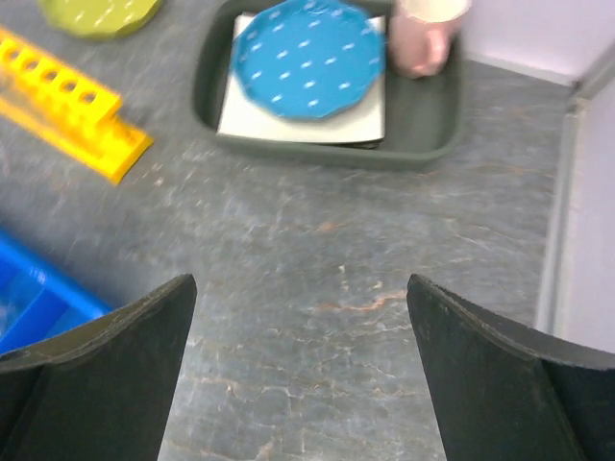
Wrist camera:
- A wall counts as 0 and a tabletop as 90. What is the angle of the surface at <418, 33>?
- 2 deg.
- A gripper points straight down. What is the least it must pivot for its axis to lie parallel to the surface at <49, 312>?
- 1 deg.
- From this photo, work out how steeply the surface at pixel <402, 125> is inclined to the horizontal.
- 2 deg.
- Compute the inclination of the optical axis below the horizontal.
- 70 deg.
